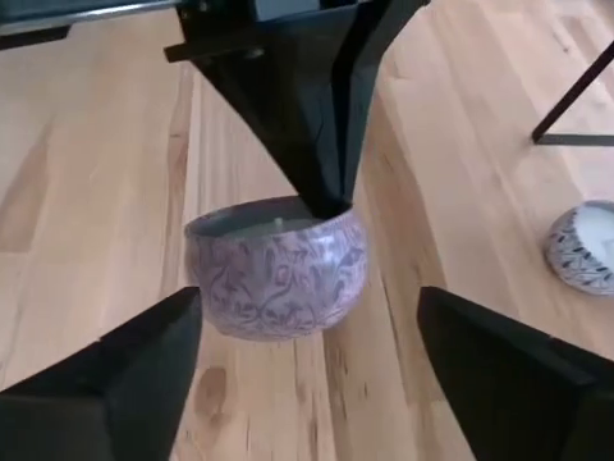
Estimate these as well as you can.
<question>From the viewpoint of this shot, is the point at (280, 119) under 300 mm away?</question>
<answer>Yes</answer>
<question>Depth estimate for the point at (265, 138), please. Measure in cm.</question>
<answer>14 cm</answer>
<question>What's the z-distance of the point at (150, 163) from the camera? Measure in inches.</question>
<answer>12 in</answer>
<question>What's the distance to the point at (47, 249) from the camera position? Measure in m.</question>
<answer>0.25 m</answer>
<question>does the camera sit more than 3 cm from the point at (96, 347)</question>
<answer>Yes</answer>
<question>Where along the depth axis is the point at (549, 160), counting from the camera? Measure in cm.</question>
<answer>36 cm</answer>
